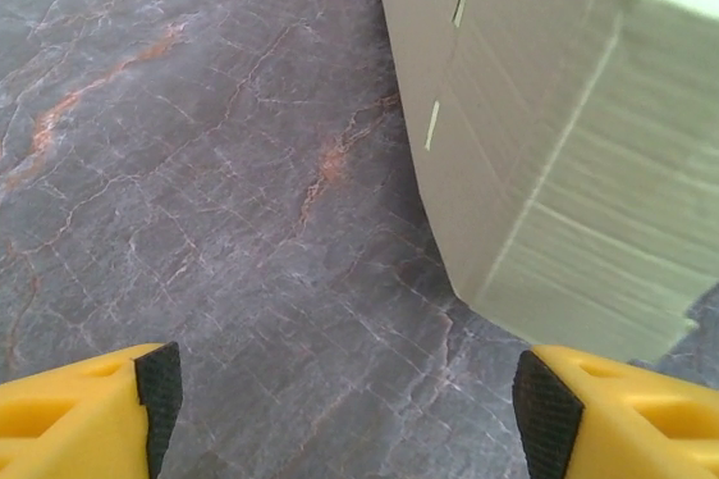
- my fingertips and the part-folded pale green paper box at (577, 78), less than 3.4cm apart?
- no
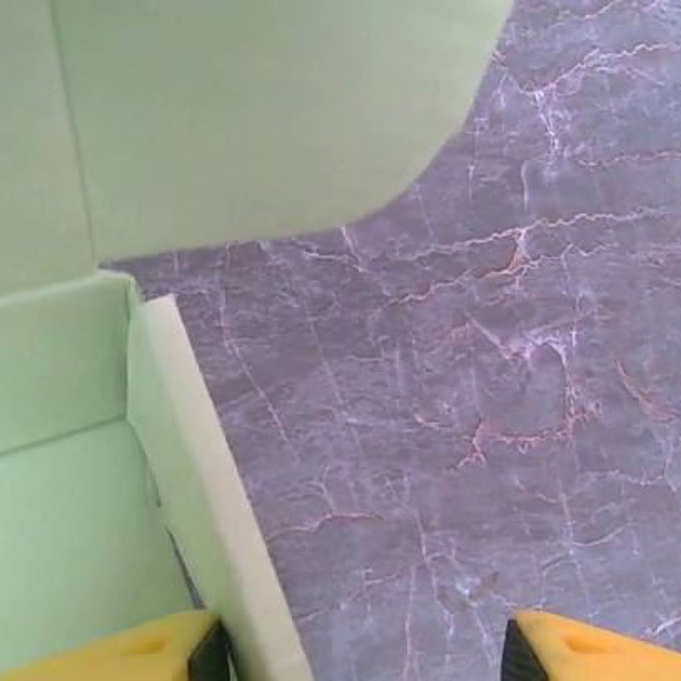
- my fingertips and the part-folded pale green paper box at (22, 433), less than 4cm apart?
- no
